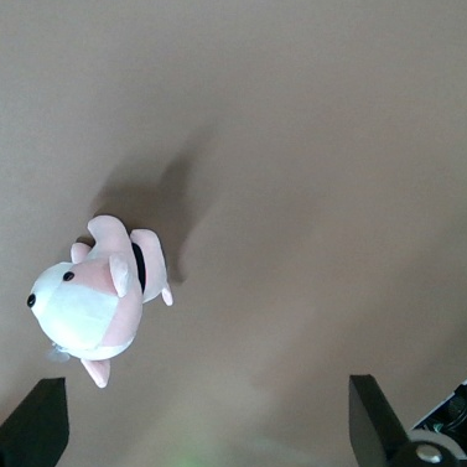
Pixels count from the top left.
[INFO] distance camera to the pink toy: 18.1 inches
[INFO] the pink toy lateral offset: left 5.3 inches
